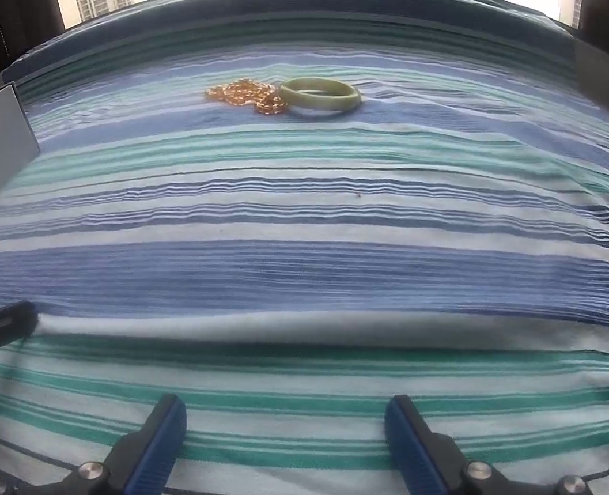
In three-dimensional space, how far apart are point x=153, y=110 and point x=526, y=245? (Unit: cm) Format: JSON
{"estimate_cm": 37.7}
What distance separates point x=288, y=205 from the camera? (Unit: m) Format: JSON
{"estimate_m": 0.202}
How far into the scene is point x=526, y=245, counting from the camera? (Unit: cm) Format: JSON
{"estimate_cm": 17.4}
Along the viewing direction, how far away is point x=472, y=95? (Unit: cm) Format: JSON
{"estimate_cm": 35.3}
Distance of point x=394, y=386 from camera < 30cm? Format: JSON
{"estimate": true}
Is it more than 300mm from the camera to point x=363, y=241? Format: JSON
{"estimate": false}
